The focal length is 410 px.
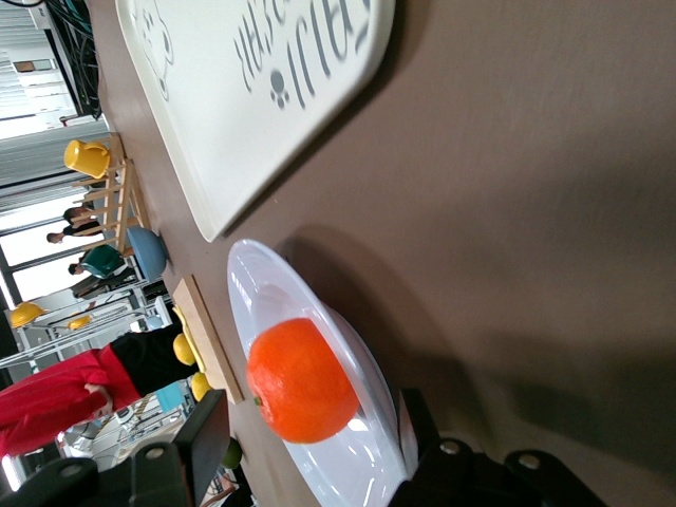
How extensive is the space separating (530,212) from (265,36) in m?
0.16

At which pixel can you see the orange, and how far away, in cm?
(301,380), 22.4 cm

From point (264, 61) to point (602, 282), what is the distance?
0.627 ft

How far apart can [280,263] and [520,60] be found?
14.0 cm

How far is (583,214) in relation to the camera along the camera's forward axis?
10.5 cm

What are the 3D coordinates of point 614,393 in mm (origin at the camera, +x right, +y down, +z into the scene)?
(77, 39, 114)

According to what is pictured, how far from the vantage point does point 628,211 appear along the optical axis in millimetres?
96

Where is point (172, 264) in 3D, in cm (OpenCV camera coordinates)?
(-37.7, 2.1, 91.5)

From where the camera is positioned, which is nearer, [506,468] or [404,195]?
[506,468]

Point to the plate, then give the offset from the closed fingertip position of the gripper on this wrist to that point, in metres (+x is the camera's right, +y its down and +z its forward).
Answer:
(264, 290), offset (-0.042, -0.035, 0.119)

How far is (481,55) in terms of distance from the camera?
0.11 m

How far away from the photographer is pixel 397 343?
0.680 feet

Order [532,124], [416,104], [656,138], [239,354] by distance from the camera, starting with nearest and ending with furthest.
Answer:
1. [656,138]
2. [532,124]
3. [416,104]
4. [239,354]

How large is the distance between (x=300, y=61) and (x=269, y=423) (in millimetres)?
200

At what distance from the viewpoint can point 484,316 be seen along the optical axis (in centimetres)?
14.8

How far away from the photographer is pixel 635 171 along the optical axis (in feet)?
0.30

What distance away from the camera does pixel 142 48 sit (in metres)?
0.44

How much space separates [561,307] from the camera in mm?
120

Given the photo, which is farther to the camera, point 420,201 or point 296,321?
point 296,321
